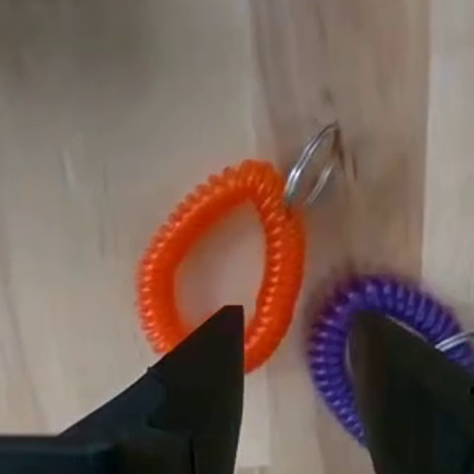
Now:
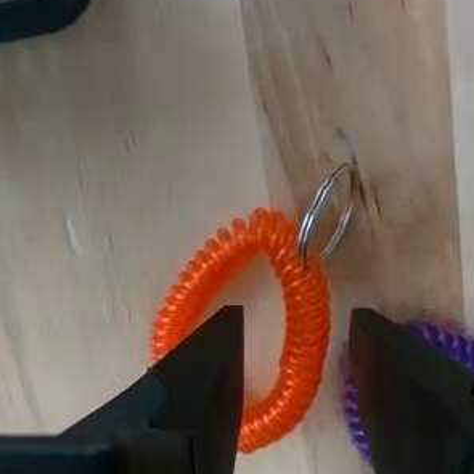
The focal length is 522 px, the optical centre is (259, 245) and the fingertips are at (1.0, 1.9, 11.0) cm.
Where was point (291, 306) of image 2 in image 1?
[270, 251]
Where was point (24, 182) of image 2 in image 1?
[26, 118]
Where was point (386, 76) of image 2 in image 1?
[373, 49]
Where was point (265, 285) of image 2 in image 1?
[249, 226]
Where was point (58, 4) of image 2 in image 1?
out of view
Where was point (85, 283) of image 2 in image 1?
[77, 219]
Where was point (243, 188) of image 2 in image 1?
[231, 136]
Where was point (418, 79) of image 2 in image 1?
[401, 55]
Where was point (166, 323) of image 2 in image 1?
[153, 260]
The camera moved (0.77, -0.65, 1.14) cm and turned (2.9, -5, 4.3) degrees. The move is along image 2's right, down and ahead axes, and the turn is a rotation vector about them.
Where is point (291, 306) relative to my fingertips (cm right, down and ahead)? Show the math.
Match in image 1: (270, 251)
Lens distortion: small
With the camera's turn undone = (270, 251) rotated by (-2.9, 5, -4.3) degrees = (317, 275)
Shift in y = 275 - 306 = -31 px
Pixels from centre = 275 - 245 = 30 px
Depth = (focal length * move down - pixels from centre * move ahead) / shift = (522 * (-0.65) - 30 * 1.14) / (-31) = (-339.3 - 34.2) / (-31) = -373.5 / (-31) = 12.0 cm
Right of the camera = (x - centre x) * depth / focal length = (291 - 259) * 12.0 / 522 = 0.7 cm
Down from the camera = (y - centre y) * depth / focal length = (306 - 245) * 12.0 / 522 = 1.4 cm
From the fingertips = (right, down, depth) - fingertips = (0.7, 1.4, 12.0) - (1.0, 1.9, 11.0) = (-0.3, -0.5, 1.0) cm
Between the fingers? maybe
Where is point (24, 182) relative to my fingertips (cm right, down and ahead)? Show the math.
Match in image 1: (26, 118)
Lens distortion: small
With the camera's turn undone = (26, 118) rotated by (-2.9, 5, -4.3) degrees = (73, 165)
Shift in x = 73 - 24 = 49 px
Pixels from centre = 73 - 259 = -186 px
Depth = (focal length * move right - pixels from centre * move ahead) / shift = (522 * 0.77 - (-186) * 1.14) / 49 = (401.94 - (-212.04)) / 49 = 613.98 / 49 = 12.5 cm
Right of the camera = (x - centre x) * depth / focal length = (24 - 259) * 12.5 / 522 = -5.6 cm
Down from the camera = (y - centre y) * depth / focal length = (182 - 245) * 12.5 / 522 = -1.5 cm
From the fingertips = (right, down, depth) - fingertips = (-5.6, -1.5, 12.5) - (1.0, 1.9, 11.0) = (-6.6, -3.4, 1.5) cm
Between the fingers? no
